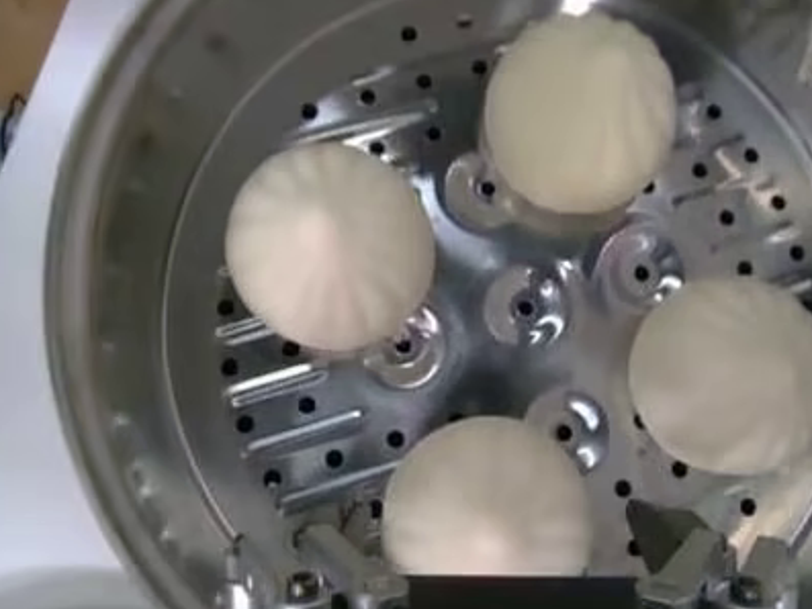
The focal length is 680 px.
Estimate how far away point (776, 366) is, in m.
0.228
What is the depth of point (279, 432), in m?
0.258
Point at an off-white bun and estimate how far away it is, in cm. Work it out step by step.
Position in the image: (328, 231)
Opposite edges: (235, 200), (424, 294)
Apparent size = sqrt((424 - 235)^2 + (294 - 200)^2) = 211 px
Actual size ≈ 7.3 cm
Distance = focal length * actual size / apparent size = 680 * 7.3 / 211 = 23.5 cm
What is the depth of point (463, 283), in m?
0.271
